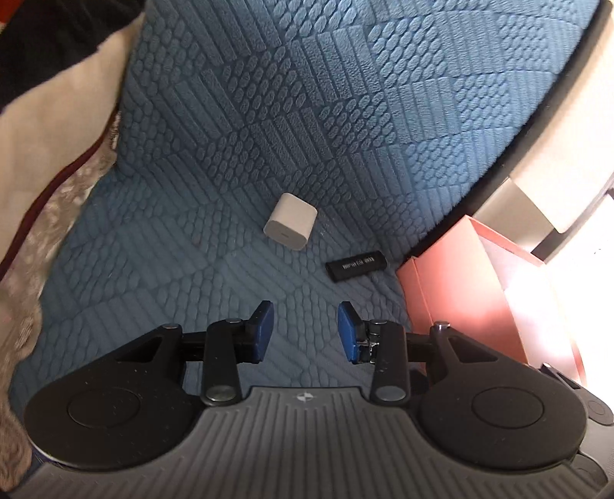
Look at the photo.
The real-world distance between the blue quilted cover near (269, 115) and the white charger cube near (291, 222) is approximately 10.2 cm.
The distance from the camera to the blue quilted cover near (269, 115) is 23.1 cm.
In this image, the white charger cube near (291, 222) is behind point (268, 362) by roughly 6.7 cm.
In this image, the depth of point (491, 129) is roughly 22.8 cm.
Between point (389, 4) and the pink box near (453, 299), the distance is 28.3 cm.
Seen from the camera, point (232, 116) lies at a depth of 22.8 cm.
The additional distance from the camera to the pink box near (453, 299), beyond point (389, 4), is 11.7 cm.
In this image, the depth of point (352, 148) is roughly 26.3 cm.
